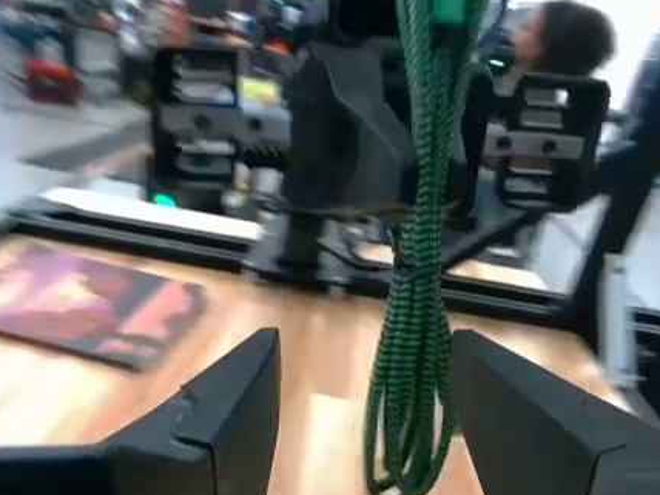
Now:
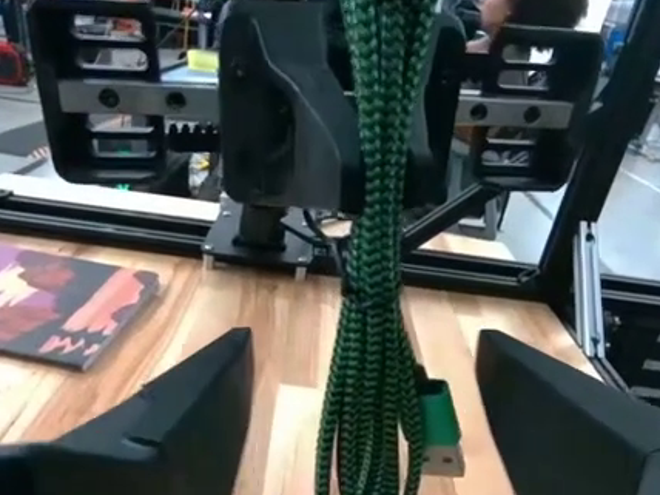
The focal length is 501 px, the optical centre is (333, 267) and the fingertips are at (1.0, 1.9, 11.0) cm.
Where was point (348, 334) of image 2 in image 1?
[398, 302]
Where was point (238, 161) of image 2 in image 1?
[305, 174]
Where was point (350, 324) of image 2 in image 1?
[400, 294]
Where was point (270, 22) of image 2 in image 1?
[337, 65]
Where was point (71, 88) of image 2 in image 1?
[171, 113]
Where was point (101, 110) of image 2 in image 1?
[194, 131]
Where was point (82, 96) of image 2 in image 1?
[180, 120]
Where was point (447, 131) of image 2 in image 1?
[477, 158]
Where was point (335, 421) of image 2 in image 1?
[382, 384]
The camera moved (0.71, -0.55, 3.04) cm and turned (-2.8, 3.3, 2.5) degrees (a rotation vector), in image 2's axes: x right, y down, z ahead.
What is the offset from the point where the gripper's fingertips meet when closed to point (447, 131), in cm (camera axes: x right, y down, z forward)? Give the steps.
Same point in image 1: (477, 158)
Lens distortion: small
With the camera's turn undone = (477, 158) rotated by (2.8, -3.3, -2.5) degrees = (442, 128)
Disparity in x = 442 - 447 = -5 px, too small to triangulate
Depth ~ 14.4 cm
Right of the camera = (x - centre x) * depth / focal length = (447 - 333) * 14.4 / 501 = 3.3 cm
Down from the camera = (y - centre y) * depth / focal length = (131 - 267) * 14.4 / 501 = -3.9 cm
Offset = (right, down, depth) - fingertips = (3.3, -3.9, 14.4) - (1.0, 1.9, 11.0) = (2.3, -5.8, 3.4) cm
Between the fingers? no
